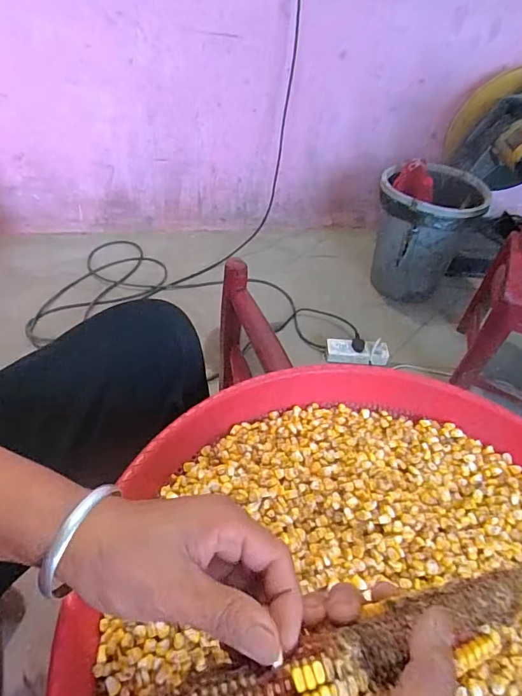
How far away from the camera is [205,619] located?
21.5 cm

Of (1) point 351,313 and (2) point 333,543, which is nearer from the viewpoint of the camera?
(2) point 333,543

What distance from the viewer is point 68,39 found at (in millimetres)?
1064

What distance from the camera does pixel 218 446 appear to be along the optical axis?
0.446 m

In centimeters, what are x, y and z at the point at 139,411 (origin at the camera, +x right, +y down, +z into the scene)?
(-11.4, 6.0, 41.9)

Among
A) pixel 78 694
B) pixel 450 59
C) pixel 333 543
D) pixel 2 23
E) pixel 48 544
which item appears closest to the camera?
pixel 48 544

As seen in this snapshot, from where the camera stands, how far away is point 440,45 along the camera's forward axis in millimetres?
1224

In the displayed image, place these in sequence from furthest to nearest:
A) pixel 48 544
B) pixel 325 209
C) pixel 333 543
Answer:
1. pixel 325 209
2. pixel 333 543
3. pixel 48 544

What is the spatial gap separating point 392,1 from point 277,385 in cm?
120.2

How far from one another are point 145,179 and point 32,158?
308 millimetres

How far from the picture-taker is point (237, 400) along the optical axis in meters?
0.463

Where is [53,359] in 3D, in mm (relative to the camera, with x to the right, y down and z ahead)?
(-195, 11, 418)

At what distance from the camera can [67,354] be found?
1.377 feet

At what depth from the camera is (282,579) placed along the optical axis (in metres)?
0.235

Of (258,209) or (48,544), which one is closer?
(48,544)

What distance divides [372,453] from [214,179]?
1145mm

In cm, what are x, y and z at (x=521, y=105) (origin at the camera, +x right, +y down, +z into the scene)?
(68.8, -64.1, 117.5)

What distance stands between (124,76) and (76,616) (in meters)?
1.242

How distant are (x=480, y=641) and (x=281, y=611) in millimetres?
106

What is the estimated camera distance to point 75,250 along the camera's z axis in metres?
1.328

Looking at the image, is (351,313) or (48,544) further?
(351,313)

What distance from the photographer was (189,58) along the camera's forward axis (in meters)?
1.151

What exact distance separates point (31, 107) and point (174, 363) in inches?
42.79
